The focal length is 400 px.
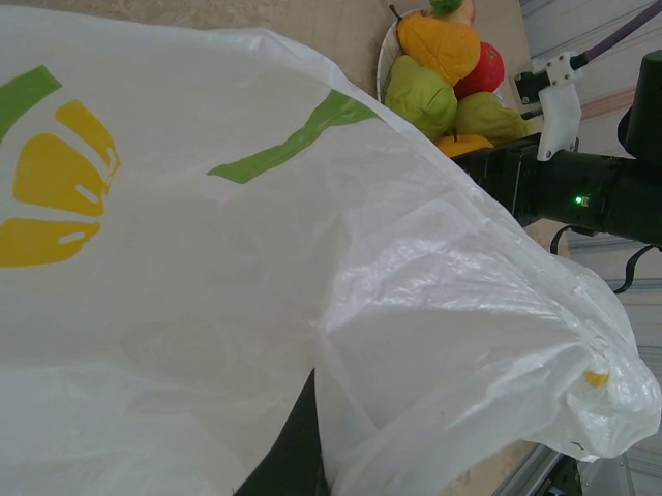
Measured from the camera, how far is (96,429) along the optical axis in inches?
8.93

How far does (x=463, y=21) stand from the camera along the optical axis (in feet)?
1.378

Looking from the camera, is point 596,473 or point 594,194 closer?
point 594,194

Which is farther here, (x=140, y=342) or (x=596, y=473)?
(x=596, y=473)

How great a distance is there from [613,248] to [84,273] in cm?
75.2

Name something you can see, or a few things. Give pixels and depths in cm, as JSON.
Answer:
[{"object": "fruits", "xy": [446, 78], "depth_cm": 39.7}]

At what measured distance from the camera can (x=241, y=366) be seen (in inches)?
10.50

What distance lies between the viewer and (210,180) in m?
0.277

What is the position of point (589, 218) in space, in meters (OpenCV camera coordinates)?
(0.193, -0.020, 0.294)

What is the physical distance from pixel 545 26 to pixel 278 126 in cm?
62.1

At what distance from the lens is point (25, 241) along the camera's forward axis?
0.214 meters

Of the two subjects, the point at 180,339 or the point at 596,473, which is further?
the point at 596,473

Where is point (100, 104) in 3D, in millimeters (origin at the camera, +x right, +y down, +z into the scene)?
(-138, -86, 244)

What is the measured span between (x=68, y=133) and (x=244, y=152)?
0.348ft

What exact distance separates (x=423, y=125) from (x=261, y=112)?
0.159 m

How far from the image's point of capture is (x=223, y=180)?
10.99 inches

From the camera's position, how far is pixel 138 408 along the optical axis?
0.794ft

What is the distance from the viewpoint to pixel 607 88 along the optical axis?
0.626 m
